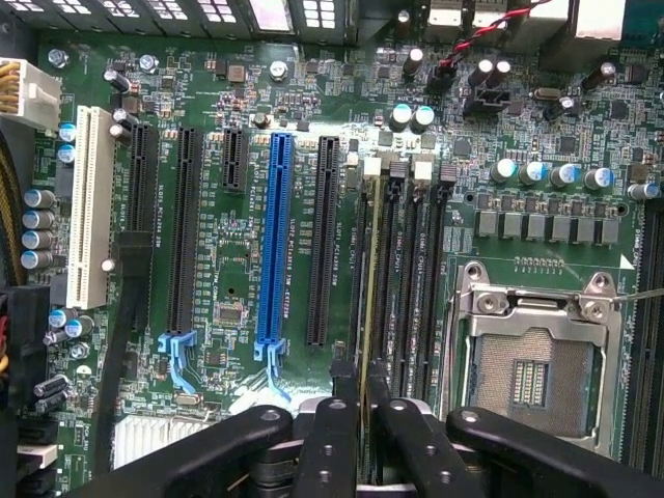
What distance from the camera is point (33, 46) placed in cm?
18.5

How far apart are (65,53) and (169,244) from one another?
0.099 m

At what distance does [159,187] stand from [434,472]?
6.37 inches

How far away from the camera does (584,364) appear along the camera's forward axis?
0.178m

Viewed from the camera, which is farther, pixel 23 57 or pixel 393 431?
pixel 23 57

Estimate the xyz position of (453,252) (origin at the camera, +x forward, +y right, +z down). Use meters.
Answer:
(0.181, 0.054, -0.001)

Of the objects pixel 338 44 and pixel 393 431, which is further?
pixel 338 44

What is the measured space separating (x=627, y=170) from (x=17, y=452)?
299 mm

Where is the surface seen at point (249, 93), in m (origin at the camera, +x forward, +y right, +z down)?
(0.183, -0.037, -0.072)

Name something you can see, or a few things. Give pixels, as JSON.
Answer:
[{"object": "ram", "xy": [369, 311]}]

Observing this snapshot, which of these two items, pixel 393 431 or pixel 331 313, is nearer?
pixel 393 431

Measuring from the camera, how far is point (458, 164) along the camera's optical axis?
18.1cm

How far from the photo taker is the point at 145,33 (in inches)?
7.21

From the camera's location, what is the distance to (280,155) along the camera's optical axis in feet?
0.576

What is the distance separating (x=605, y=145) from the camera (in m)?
0.178

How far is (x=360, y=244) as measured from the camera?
18.1 centimetres

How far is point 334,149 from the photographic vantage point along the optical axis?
0.569ft

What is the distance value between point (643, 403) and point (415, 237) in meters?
0.124
